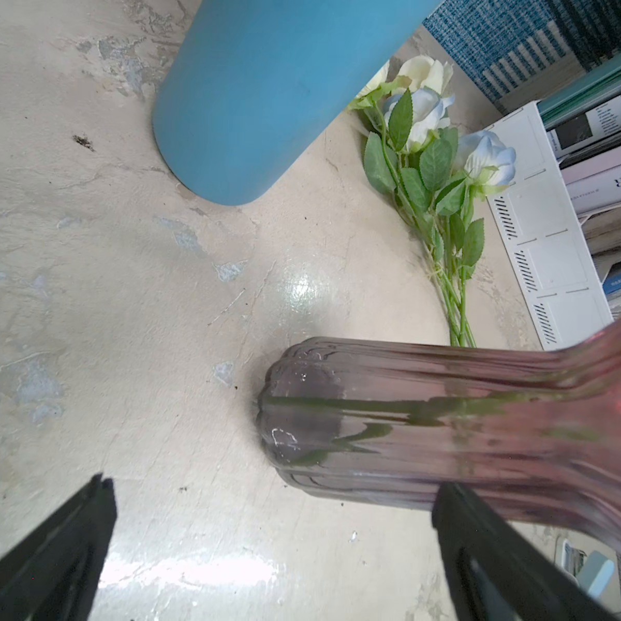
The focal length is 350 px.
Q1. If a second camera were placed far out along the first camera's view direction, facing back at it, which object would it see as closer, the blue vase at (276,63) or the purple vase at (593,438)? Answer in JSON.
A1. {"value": "the blue vase"}

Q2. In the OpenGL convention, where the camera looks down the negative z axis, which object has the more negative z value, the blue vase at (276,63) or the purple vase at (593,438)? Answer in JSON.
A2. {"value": "the blue vase"}

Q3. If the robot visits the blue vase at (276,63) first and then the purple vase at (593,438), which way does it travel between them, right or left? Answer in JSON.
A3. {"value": "right"}

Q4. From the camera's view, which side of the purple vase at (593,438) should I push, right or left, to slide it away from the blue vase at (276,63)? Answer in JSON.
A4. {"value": "left"}

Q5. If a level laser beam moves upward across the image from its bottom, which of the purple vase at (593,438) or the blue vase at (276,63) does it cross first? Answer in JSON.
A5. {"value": "the purple vase"}

